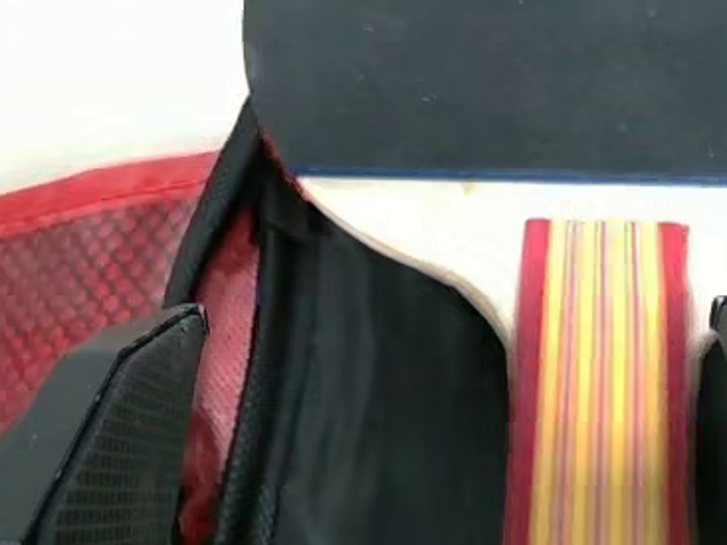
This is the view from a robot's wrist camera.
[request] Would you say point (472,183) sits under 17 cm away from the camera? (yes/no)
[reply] Yes
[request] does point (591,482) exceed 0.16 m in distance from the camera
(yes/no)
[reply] No
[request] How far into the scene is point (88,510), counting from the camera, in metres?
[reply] ~0.070 m
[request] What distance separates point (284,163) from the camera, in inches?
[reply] ~5.7 in
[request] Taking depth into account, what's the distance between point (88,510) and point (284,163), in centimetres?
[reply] ~8.5 cm
